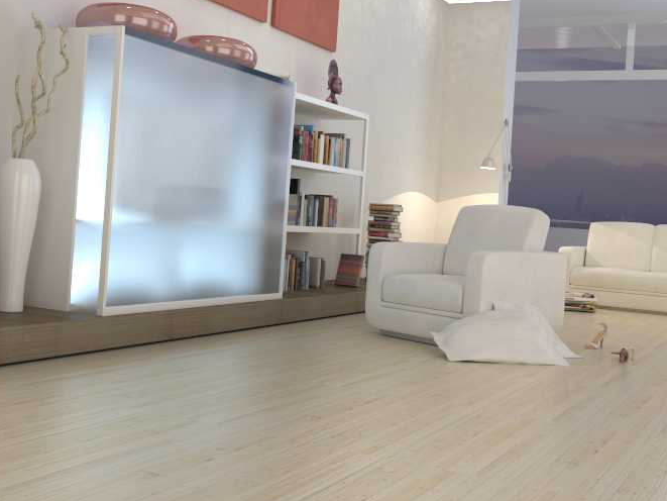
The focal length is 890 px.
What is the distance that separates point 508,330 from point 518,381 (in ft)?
2.13

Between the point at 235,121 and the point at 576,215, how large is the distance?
12696 millimetres

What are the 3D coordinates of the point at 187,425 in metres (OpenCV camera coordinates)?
(-0.48, 0.57, 2.95)

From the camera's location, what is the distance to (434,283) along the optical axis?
5233 millimetres

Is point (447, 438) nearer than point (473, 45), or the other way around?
point (447, 438)

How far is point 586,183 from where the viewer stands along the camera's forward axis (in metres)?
16.8

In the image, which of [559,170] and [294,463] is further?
[559,170]

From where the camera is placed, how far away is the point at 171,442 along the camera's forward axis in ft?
8.94

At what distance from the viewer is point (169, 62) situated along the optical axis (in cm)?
458

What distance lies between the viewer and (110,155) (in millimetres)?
4283

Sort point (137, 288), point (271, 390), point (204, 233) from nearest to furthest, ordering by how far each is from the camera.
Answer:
point (271, 390)
point (137, 288)
point (204, 233)

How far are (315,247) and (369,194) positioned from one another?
3.68 feet

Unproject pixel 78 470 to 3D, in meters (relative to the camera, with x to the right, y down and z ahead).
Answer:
(-0.67, 0.58, 2.40)

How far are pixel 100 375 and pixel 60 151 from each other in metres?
1.30

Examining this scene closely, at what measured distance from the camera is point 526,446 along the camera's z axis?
2.95 meters

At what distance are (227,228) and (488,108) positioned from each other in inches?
207

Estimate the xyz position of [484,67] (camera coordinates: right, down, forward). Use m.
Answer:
(1.66, -2.00, 9.69)

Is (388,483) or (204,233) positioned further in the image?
(204,233)

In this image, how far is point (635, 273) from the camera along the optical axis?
8480 millimetres

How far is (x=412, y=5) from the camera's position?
897 cm

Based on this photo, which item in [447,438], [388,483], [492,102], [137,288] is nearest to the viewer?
[388,483]

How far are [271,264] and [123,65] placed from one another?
178 cm

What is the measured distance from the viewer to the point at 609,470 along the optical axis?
8.96 ft
